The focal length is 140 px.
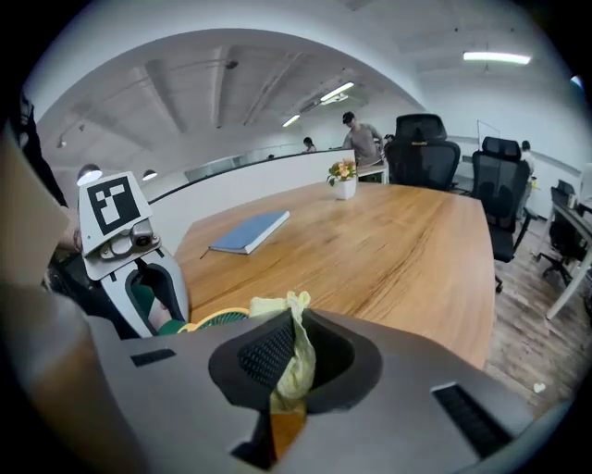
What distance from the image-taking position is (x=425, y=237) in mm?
214

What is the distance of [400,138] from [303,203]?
860 millimetres

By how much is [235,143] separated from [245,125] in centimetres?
82.1

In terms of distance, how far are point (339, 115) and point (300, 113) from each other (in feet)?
5.64

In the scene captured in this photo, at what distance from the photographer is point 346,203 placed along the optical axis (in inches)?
18.51

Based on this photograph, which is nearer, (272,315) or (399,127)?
(272,315)

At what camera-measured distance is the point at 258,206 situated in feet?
2.21

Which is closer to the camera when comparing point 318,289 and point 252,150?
point 318,289

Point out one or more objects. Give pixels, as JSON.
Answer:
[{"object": "pale yellow-green cloth", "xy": [301, 356]}]

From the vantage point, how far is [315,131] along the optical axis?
15.337 ft

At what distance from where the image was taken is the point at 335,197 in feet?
1.83

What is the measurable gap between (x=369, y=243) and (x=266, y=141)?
20.815 ft

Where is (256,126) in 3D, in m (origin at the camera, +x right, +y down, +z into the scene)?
(-1.674, -4.490, 4.523)

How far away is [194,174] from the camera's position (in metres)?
4.18

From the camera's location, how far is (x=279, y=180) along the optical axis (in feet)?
3.06

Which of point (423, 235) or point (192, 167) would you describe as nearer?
point (423, 235)

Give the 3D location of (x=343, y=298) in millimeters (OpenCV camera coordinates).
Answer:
(53, 69, 154)

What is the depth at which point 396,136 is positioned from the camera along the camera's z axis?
717mm
